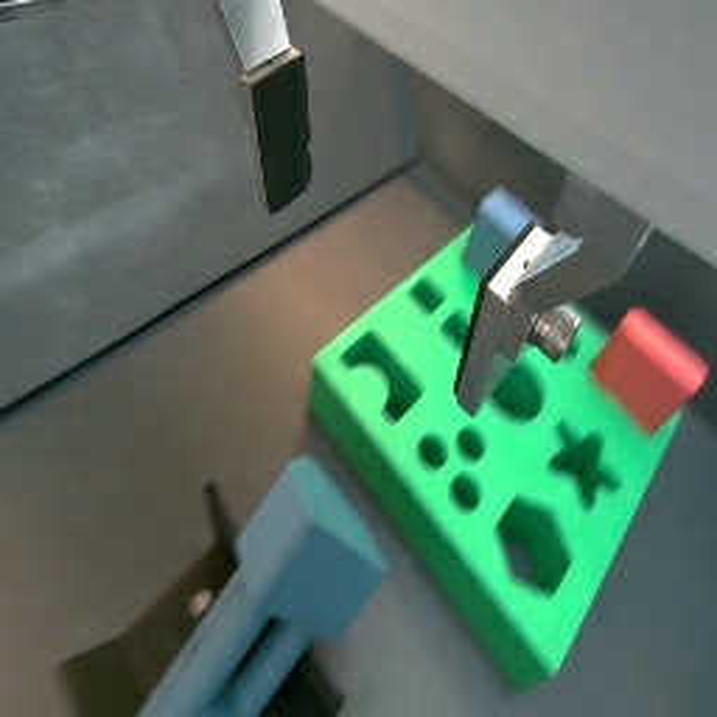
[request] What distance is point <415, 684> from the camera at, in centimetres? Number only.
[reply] 29.5
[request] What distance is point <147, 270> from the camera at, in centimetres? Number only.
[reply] 39.1
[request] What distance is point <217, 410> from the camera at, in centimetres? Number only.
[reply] 36.9
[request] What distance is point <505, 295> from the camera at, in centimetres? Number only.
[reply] 10.8
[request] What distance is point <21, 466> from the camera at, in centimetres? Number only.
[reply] 32.3
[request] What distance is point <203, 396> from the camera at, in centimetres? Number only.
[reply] 37.4
